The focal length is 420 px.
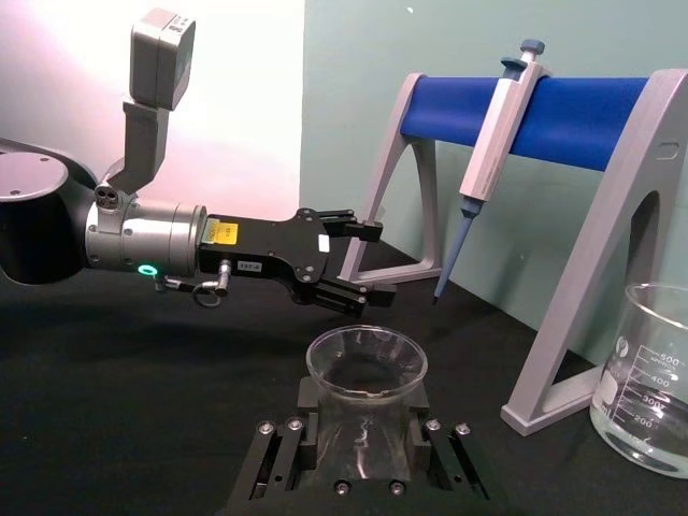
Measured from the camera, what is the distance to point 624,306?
1.039 ft

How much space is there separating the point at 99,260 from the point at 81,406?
0.391 feet

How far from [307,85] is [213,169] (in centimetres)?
29.0

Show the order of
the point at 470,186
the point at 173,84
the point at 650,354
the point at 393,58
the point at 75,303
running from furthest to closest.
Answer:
the point at 393,58 > the point at 75,303 > the point at 470,186 > the point at 650,354 > the point at 173,84

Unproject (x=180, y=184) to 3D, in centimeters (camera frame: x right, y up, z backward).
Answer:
(-37.1, 17.0, -97.2)

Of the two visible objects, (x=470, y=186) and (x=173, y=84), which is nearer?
(x=173, y=84)

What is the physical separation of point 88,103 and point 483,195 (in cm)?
84.0

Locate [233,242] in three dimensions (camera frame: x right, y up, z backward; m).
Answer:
(-0.080, 0.012, -0.314)

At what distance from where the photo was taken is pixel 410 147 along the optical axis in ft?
2.17

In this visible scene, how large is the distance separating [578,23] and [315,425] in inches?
18.27

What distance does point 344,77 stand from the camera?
817 millimetres

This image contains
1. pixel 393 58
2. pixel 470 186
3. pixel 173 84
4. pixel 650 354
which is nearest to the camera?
pixel 173 84

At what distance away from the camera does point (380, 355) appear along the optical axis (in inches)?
6.79

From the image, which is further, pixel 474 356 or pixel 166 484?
pixel 474 356

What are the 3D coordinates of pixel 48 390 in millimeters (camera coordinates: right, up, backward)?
(-235, -107, -336)

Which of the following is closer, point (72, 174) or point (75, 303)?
point (72, 174)

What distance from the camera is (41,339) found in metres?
0.40

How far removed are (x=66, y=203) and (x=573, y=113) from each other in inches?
14.93

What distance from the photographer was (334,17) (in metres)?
0.82

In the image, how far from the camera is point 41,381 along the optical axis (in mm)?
347

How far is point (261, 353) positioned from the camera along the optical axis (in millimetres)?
404

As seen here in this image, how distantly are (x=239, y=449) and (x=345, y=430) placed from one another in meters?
0.18

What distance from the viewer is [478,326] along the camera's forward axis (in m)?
0.49
